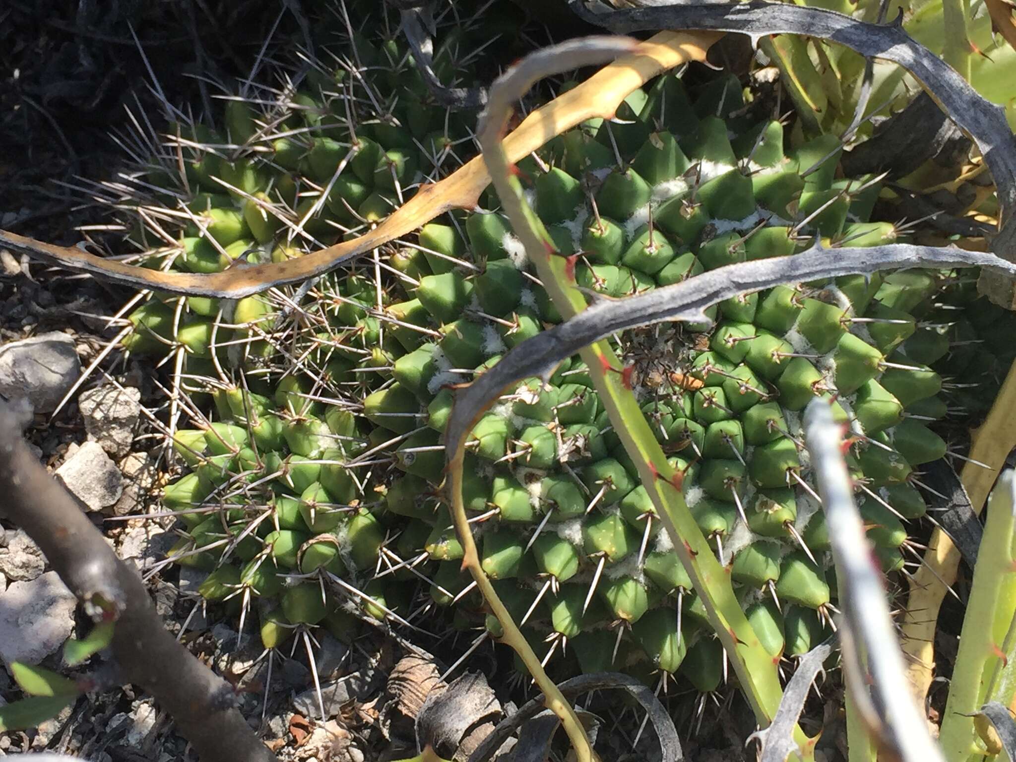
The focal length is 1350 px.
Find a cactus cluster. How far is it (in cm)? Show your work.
Position in the image: (539, 451)
Edge pixels: (124, 342), (941, 403)
Size in pixels = sqrt((941 - 124)^2 + (403 - 342)^2) = 819 px
Actual size ≈ 20.0 cm
Distance = focal length * actual size / size in pixels = 1350 * 20.0 / 819 = 33.0 cm
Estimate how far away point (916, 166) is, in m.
0.353
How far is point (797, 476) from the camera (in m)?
0.311
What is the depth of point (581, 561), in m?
0.321
